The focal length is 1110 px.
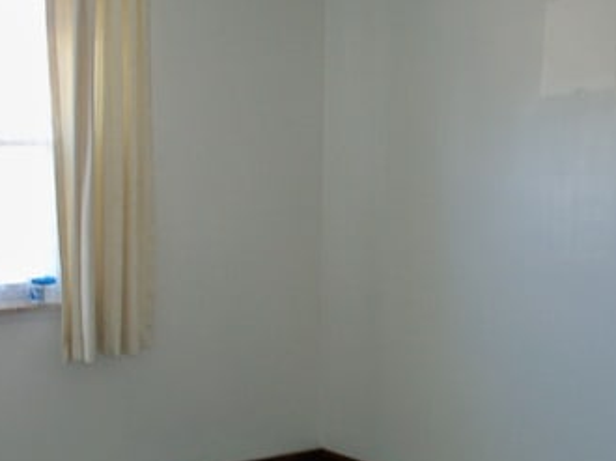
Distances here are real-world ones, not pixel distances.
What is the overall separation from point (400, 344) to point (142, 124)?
56.4 inches

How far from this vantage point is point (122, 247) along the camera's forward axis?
4.33 meters

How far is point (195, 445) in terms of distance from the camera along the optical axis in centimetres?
479

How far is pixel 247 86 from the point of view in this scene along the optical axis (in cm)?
483

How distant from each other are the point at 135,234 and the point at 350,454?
1479 mm

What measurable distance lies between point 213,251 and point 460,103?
4.01ft

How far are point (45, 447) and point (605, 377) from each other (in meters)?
2.19

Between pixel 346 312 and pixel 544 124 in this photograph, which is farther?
pixel 346 312

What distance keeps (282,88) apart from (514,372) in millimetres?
1632

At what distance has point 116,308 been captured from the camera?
433 centimetres

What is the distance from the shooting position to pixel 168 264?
464cm

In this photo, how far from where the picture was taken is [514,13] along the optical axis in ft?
13.8

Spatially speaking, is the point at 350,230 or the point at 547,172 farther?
the point at 350,230

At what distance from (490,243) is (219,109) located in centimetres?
129

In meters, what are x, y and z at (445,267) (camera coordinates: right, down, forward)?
(0.56, 0.15, 4.53)

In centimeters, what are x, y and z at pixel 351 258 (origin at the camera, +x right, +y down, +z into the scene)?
(20, 13, 497)

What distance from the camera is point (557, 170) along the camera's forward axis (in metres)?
4.07

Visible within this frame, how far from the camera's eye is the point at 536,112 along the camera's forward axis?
4135 millimetres

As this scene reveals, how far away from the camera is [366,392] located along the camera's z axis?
4948mm

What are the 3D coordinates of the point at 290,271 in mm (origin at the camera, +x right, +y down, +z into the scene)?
(-80, 187, 5031)

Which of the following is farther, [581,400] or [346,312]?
[346,312]
